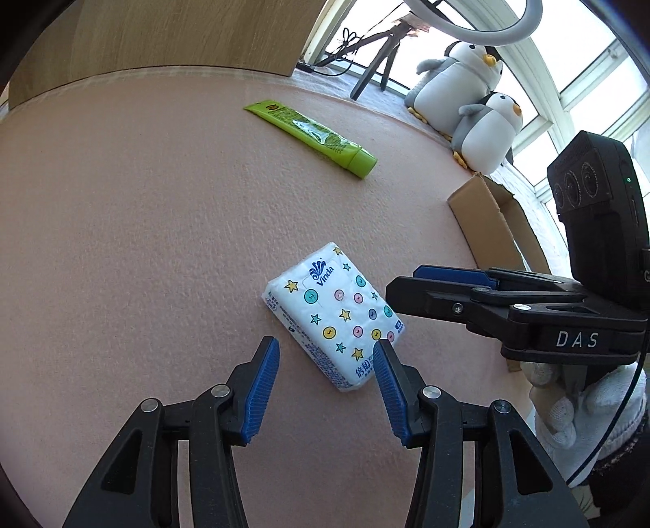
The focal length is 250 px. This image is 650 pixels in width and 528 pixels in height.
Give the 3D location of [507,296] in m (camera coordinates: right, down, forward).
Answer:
(0.076, 0.008, 0.085)

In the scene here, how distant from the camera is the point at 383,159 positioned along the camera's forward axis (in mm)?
279

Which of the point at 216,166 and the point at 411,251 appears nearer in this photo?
the point at 216,166

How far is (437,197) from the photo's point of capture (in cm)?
30.0

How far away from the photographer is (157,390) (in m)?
0.097

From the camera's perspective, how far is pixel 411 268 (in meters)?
0.215

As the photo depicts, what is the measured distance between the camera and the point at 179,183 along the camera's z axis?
149 mm

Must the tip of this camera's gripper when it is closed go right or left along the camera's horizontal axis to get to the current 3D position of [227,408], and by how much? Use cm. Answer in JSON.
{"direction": "left", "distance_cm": 3.2}

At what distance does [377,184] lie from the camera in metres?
0.246

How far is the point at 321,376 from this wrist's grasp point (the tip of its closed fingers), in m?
0.027

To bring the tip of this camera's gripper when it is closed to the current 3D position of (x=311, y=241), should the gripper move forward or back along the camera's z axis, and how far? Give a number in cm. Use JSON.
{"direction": "forward", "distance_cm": 4.8}

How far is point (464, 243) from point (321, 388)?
0.834 ft

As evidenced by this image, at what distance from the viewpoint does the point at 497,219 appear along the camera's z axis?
240 millimetres

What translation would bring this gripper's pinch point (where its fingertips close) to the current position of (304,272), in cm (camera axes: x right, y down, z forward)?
(-1.1, -3.7, 0.3)

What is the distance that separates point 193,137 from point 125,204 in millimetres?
89

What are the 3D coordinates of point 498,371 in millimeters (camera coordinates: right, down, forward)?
(195, 107, 219)

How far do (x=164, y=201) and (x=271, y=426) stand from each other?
156 millimetres

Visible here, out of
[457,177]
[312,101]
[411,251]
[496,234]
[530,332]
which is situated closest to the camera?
[530,332]

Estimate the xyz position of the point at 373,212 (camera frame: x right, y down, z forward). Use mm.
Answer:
(43, -59, 222)

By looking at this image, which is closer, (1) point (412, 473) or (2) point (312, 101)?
(1) point (412, 473)

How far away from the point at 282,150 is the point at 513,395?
380 mm

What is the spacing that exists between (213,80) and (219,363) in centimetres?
32.6

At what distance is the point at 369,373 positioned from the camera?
126 millimetres

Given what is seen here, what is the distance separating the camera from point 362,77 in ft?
1.049

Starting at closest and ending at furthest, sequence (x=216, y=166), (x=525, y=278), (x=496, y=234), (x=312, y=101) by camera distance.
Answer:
(x=525, y=278) < (x=216, y=166) < (x=496, y=234) < (x=312, y=101)

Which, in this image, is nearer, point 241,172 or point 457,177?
point 241,172

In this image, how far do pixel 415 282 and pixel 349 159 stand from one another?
0.495 ft
